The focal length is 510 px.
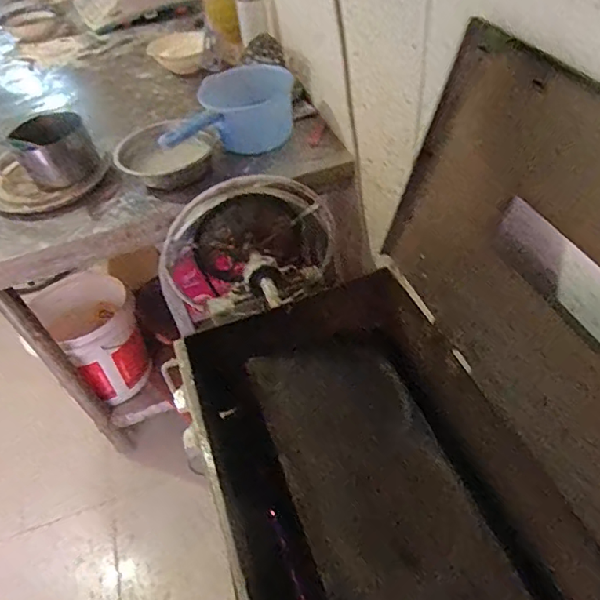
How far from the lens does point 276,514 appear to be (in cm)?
68.0

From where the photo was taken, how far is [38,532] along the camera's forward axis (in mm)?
1406

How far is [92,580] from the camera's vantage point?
1.286 m

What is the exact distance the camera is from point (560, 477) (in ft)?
1.503

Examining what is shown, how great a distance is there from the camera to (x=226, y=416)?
75.7 centimetres

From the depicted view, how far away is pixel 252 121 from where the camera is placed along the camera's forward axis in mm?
1027

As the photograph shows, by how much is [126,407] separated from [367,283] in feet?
3.150

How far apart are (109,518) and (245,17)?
133.2 centimetres

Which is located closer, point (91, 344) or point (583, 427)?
point (583, 427)

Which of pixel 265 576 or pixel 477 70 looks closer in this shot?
pixel 477 70

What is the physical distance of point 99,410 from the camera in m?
1.352

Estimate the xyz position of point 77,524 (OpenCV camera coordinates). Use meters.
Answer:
(-0.591, 0.598, 1.399)

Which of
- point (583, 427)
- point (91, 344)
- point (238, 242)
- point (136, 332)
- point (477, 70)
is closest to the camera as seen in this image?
point (583, 427)

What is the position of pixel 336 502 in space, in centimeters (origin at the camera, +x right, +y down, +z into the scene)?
(3.8, 21.3, 53.9)

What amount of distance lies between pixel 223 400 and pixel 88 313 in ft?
3.071

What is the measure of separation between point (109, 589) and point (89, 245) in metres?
0.870

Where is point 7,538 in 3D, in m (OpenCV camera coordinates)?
(-0.774, 0.633, 1.402)

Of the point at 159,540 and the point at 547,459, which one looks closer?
the point at 547,459

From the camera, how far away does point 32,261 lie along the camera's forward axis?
91.9 centimetres

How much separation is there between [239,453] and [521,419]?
1.315 ft

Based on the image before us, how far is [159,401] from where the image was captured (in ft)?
4.610

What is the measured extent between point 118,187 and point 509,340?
0.793 metres

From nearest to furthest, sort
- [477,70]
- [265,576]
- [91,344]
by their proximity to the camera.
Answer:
1. [477,70]
2. [265,576]
3. [91,344]
